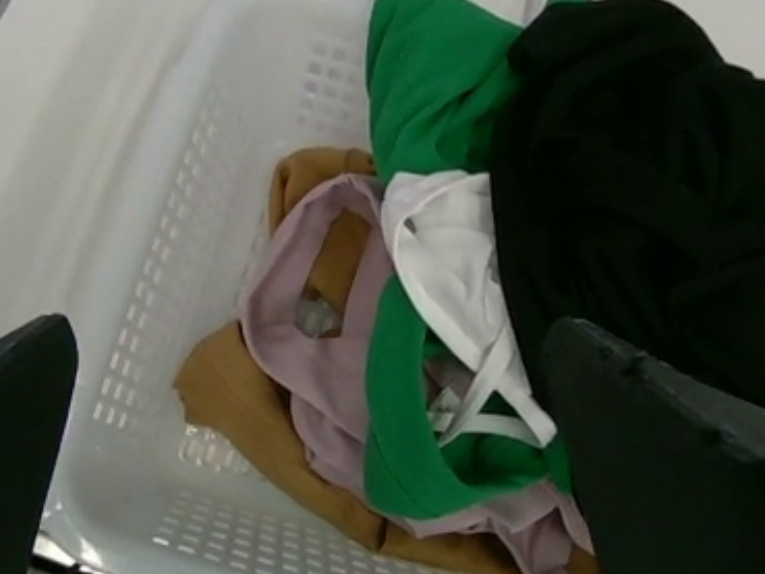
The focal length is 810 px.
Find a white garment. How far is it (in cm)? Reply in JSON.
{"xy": [438, 233], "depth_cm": 32.6}
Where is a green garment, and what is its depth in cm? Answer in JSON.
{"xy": [438, 69], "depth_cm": 35.3}
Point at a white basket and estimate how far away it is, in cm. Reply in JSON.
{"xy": [156, 504], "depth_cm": 34.9}
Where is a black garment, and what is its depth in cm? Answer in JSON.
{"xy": [660, 183], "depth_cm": 28.9}
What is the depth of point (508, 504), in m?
0.333
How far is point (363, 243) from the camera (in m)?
0.412
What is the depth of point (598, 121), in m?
0.315
